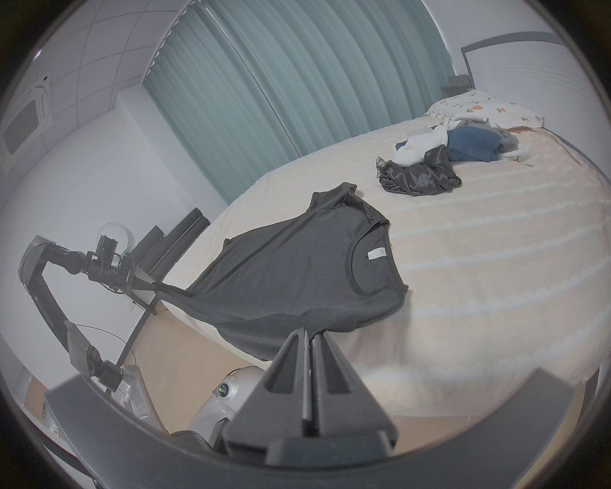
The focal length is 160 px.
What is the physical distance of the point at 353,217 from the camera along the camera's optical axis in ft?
1.275

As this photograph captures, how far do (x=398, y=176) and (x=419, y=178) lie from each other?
5.5 centimetres

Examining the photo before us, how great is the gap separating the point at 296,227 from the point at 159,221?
2.541 m

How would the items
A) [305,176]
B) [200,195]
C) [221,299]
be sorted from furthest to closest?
1. [200,195]
2. [305,176]
3. [221,299]

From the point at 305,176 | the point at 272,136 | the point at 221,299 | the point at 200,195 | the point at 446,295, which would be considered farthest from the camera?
the point at 200,195

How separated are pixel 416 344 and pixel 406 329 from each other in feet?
0.076

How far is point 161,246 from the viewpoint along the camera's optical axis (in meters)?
1.766

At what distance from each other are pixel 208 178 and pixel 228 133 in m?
0.940

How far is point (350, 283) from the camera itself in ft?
0.866

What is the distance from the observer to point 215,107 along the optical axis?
1.448m

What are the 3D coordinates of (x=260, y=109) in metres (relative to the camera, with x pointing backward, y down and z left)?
(-1.387, -1.393, 0.464)

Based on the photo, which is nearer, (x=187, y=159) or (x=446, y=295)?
(x=446, y=295)

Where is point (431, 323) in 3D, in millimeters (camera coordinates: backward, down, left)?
(-161, 97, -156)

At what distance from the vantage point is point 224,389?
1.155 ft

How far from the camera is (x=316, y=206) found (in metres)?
0.504

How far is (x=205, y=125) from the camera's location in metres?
1.656

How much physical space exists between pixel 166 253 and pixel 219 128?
1762 millimetres

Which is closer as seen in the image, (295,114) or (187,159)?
(295,114)

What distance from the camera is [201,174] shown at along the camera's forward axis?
225.6 centimetres

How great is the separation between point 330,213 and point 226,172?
231.5cm

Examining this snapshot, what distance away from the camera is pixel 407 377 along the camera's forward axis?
0.136 meters

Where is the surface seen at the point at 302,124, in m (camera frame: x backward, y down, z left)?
(-1.418, -1.183, 0.027)

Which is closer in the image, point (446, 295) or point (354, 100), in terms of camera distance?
point (446, 295)
